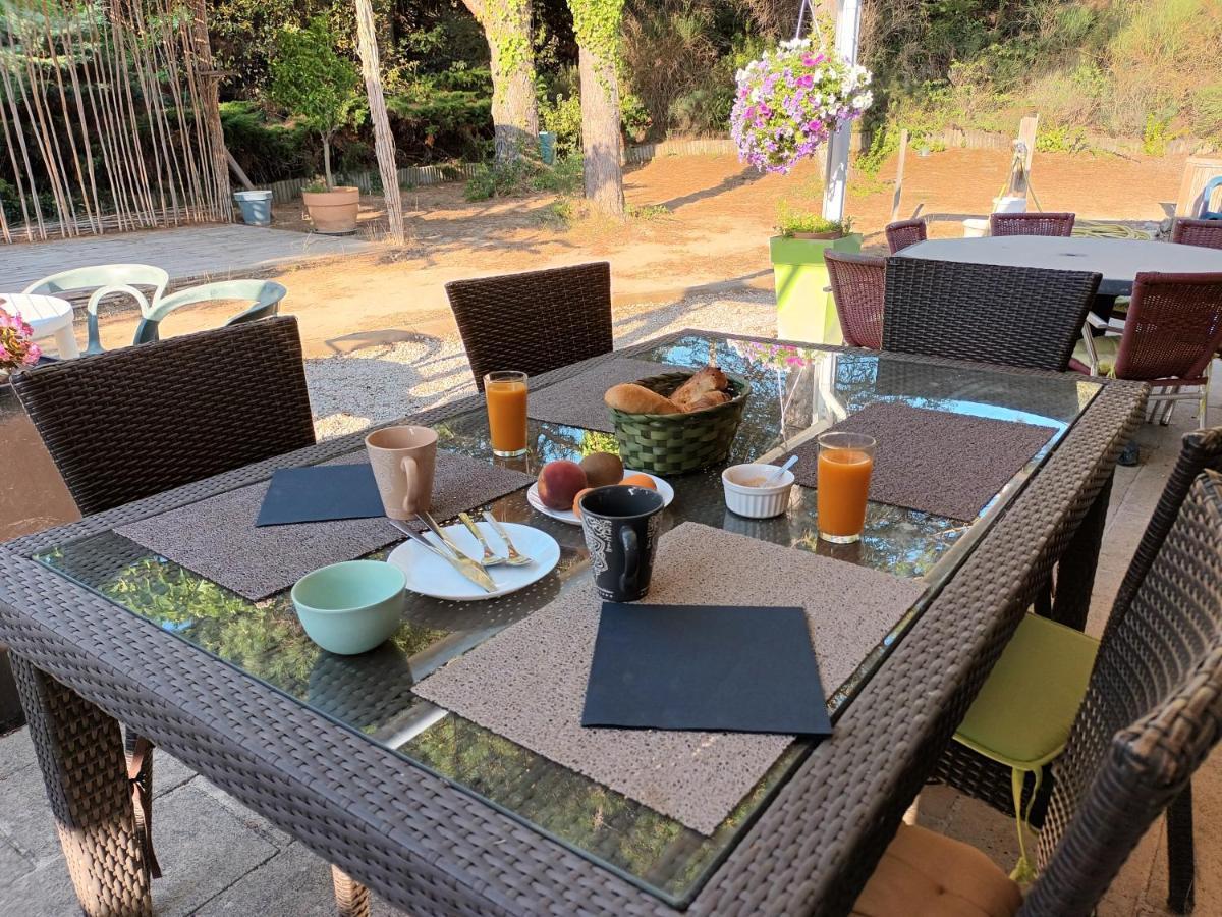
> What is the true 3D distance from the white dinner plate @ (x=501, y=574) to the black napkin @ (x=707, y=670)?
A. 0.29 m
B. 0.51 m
A. 0.29 m
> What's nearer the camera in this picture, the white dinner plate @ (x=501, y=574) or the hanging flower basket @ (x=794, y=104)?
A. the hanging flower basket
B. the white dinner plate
B. the white dinner plate
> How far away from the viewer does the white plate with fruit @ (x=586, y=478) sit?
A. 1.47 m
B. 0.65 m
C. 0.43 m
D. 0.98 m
A. 1.47 m
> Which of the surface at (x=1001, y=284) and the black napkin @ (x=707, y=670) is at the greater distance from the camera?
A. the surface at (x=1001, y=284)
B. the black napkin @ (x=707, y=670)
A. the surface at (x=1001, y=284)
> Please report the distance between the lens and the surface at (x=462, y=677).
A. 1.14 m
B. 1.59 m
A. 1.14 m
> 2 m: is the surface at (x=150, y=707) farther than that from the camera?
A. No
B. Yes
A. No
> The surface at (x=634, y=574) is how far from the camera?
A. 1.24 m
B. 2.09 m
A. 1.24 m
